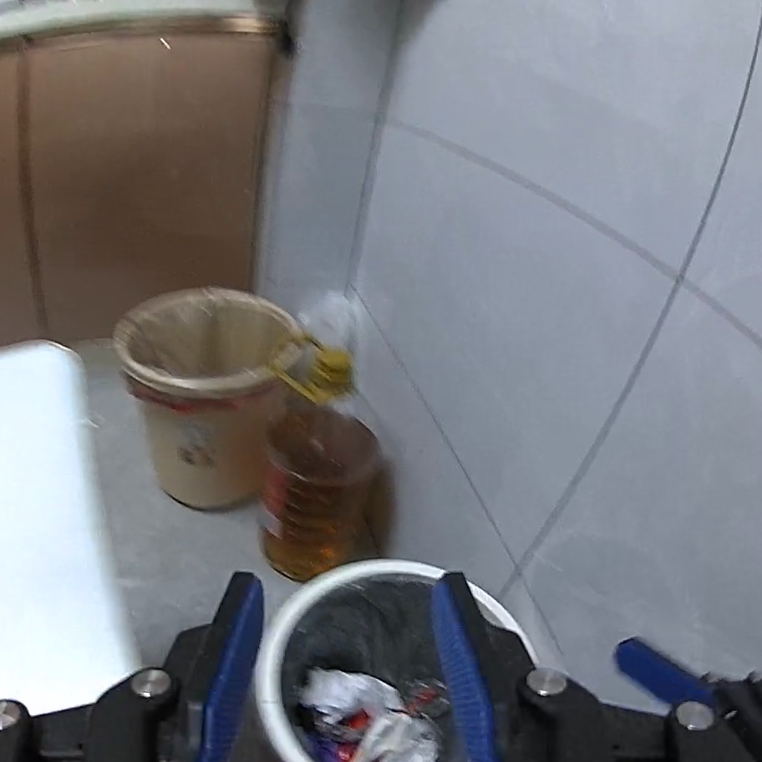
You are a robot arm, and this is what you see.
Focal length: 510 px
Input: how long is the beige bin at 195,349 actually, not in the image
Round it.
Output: 35 cm
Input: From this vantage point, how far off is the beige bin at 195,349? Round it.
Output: 83 cm
